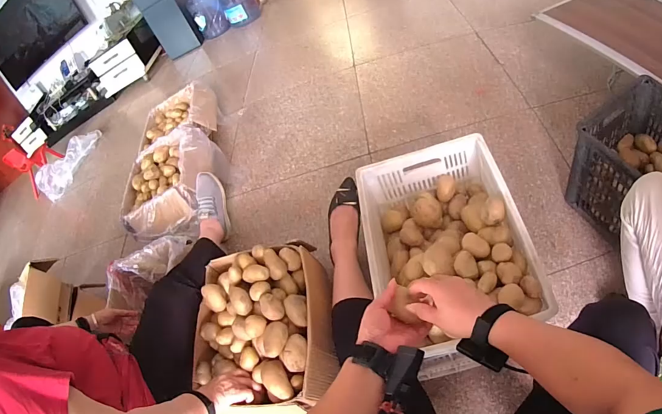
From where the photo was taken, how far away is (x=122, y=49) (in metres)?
2.924

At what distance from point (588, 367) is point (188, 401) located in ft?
2.147

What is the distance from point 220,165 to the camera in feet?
5.141

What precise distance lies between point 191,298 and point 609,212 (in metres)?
1.097

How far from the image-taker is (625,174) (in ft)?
2.145

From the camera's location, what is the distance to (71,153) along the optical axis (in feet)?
8.805

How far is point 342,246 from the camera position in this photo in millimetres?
975

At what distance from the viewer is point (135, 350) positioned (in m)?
0.751

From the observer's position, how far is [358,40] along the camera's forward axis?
2000mm

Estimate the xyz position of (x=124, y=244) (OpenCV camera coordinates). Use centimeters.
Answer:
(-108.7, 20.3, 173.7)

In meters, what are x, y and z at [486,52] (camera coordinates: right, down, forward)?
(0.698, -0.713, 1.517)

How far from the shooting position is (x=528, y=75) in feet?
4.319

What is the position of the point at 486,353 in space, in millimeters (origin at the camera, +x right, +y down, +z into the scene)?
(193, 192, 427)

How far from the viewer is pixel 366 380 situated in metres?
0.444

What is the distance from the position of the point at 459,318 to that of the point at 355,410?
0.174 metres
